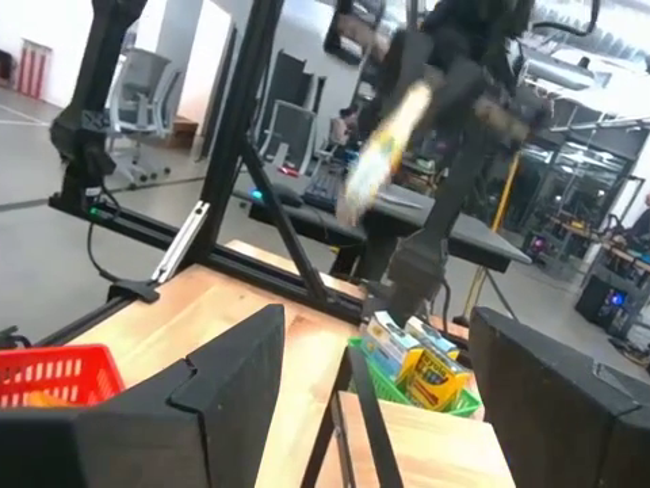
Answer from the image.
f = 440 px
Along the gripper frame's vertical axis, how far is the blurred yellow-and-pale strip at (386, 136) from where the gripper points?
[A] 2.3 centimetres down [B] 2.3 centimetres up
B
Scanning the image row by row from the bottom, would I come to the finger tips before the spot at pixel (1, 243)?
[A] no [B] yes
B
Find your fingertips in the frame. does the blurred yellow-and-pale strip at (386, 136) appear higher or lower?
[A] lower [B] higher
B
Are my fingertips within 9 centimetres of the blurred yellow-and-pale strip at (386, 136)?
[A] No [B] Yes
A
